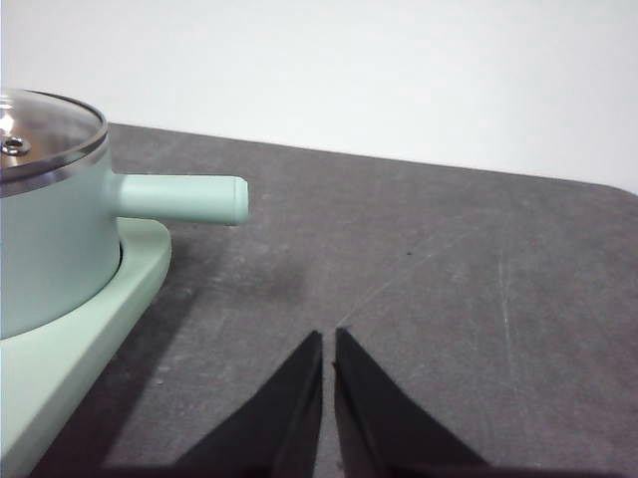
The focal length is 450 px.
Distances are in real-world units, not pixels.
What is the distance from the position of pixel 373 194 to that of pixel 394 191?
0.116ft

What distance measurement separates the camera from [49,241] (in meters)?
0.23

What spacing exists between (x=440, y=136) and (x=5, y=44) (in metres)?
0.68

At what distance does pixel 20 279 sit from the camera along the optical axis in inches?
9.01

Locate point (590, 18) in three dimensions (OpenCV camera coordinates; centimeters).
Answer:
(35.6, -29.6, 60.6)

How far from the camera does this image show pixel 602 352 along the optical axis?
36.6cm

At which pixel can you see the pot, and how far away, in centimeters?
[50, 240], 23.3 centimeters

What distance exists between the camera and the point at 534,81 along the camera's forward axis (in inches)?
25.66

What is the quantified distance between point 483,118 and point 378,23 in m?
0.21

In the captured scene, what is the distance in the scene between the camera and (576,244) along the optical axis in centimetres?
52.8

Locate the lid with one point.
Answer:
(46, 135)

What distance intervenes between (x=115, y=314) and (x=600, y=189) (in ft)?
2.33

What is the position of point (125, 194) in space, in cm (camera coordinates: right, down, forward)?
(-12.0, -2.6, 26.9)

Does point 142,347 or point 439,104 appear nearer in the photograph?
point 142,347

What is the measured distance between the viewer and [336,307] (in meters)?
0.38

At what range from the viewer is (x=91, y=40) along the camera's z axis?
2.206 ft

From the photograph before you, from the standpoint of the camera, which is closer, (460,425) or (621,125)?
(460,425)

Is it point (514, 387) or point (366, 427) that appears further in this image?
point (514, 387)

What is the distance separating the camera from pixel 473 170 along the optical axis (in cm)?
71.4
